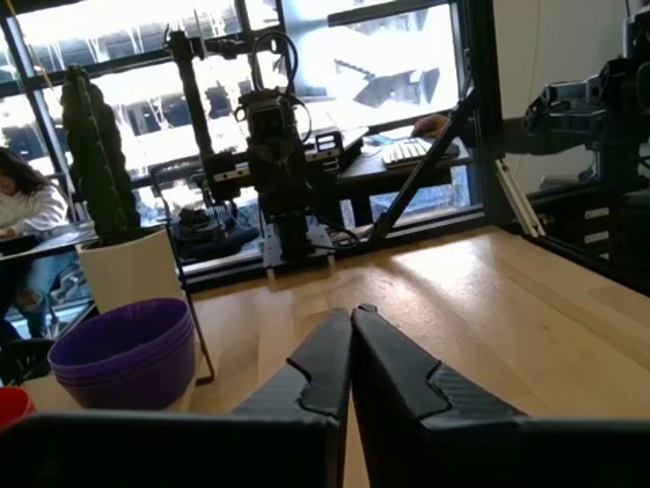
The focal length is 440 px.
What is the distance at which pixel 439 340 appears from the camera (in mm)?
479

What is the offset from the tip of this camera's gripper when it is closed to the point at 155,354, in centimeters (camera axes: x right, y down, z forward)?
(-14.7, 7.2, 24.7)

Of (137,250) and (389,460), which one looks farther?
(137,250)

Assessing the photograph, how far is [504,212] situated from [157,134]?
2.831 meters

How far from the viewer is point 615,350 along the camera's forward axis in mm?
411

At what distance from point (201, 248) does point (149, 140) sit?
3.503 ft

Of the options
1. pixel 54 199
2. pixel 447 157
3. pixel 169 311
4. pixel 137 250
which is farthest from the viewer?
pixel 54 199

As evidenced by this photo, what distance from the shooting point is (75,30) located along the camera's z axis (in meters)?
2.730

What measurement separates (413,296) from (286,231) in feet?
0.869

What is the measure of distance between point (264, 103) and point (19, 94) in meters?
3.038

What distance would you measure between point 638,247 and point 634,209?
7.3 centimetres

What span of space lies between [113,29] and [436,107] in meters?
2.268

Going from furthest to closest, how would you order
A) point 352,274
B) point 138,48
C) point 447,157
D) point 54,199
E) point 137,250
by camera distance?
point 138,48 → point 54,199 → point 447,157 → point 352,274 → point 137,250

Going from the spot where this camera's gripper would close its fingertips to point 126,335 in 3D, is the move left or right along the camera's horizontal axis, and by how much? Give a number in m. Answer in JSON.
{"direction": "left", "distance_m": 0.211}

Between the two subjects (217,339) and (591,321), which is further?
(217,339)

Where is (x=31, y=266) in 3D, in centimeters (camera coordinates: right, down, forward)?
(-153.5, 11.7, 221.7)

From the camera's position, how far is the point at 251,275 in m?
0.789

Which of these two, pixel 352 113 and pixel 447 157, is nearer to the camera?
pixel 447 157

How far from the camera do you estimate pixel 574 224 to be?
782 millimetres

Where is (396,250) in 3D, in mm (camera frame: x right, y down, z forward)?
(126, 11, 791)

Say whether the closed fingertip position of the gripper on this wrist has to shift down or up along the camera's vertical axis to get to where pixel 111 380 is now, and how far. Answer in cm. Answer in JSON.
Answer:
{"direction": "down", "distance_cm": 8.8}

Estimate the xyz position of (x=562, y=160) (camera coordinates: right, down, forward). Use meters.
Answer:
(0.438, -0.154, 0.823)

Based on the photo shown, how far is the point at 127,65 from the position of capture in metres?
2.850

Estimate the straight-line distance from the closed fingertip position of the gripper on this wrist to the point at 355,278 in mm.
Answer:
592

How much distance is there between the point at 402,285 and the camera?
25.27 inches

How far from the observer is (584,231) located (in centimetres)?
78.4

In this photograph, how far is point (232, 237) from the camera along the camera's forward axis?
101.48 inches
